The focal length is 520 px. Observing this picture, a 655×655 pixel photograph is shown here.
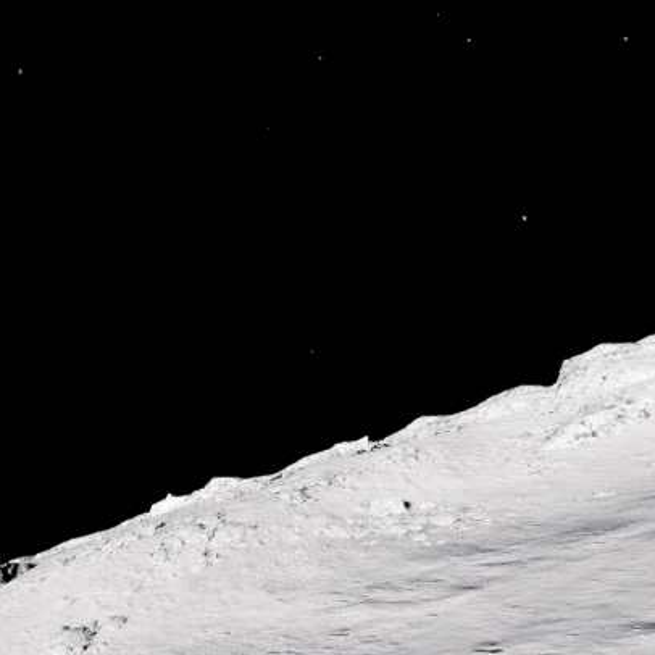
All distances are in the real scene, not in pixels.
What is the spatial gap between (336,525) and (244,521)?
8075mm

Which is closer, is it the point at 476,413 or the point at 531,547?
the point at 531,547

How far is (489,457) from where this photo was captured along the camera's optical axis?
47012 millimetres

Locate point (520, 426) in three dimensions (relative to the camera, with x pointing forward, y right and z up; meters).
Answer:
(54.96, 19.66, -10.72)

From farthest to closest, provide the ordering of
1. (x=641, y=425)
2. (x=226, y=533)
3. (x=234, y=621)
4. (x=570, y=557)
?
1. (x=641, y=425)
2. (x=226, y=533)
3. (x=234, y=621)
4. (x=570, y=557)

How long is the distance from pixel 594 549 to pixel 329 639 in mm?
12400

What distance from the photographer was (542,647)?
14.5m

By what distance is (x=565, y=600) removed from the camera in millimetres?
17557

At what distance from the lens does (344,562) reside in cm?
2947

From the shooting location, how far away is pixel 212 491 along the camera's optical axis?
56072 millimetres

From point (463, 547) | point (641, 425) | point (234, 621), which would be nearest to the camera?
point (234, 621)

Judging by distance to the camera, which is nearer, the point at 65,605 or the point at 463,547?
the point at 463,547

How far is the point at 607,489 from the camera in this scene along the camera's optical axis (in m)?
35.5

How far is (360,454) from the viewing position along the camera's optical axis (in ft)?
180

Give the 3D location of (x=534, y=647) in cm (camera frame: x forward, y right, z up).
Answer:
(1458, 579, -915)

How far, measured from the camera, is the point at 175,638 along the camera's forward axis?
2373cm

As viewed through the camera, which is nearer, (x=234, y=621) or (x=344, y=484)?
(x=234, y=621)

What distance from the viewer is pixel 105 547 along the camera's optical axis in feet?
134

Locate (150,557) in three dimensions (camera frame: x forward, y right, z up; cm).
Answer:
(3555, -1298, -1698)

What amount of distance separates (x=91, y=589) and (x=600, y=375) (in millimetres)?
58208

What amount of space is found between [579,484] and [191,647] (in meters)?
28.7

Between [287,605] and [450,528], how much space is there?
12.5m

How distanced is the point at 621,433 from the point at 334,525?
91.6 feet
